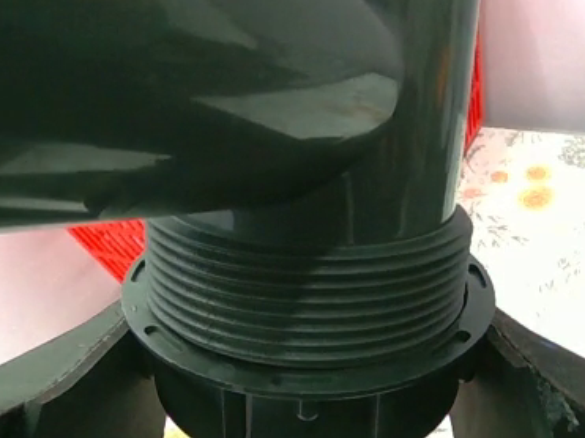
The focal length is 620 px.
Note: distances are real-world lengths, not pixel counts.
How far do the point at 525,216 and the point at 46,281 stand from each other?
503 millimetres

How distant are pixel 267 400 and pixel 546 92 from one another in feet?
2.330

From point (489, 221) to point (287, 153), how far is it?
0.581 meters

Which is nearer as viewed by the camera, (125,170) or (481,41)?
(125,170)

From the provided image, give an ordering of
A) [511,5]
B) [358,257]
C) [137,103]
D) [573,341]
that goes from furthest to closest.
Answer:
[511,5] > [573,341] > [358,257] > [137,103]

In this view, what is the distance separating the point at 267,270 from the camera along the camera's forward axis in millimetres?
88

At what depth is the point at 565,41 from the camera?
657 mm

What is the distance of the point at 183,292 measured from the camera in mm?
96

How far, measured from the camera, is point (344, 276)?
0.288 ft

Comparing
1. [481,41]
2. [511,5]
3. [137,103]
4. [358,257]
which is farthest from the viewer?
[481,41]

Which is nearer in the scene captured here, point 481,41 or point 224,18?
point 224,18

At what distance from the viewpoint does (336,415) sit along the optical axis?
0.092 meters

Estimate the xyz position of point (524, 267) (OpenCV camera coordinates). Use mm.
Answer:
(214, 44, 563)

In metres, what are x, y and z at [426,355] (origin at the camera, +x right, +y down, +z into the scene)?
(0.021, 0.021, 0.096)

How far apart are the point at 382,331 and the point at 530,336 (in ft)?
0.098

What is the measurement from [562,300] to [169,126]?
52.2cm

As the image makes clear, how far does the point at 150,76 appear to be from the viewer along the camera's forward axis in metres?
0.062

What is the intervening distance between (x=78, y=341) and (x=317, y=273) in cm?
4.4

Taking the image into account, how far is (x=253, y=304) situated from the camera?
0.091 metres

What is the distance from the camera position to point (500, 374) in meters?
0.098

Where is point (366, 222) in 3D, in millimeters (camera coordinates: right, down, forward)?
(11, 1, 88)

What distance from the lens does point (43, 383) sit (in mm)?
85

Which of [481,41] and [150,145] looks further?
[481,41]
